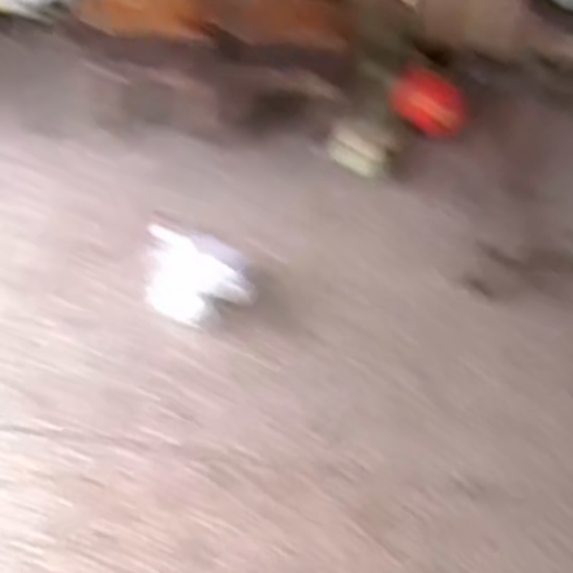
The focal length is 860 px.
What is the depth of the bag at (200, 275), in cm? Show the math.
Endpoints: (144, 284), (253, 284)
True size ≈ 24.0 cm
Size in pixels = 253 − 144 = 109 px
Distance = focal length × true size ÷ size in pixels = 860 × 24.0 ÷ 109 = 189.4 cm
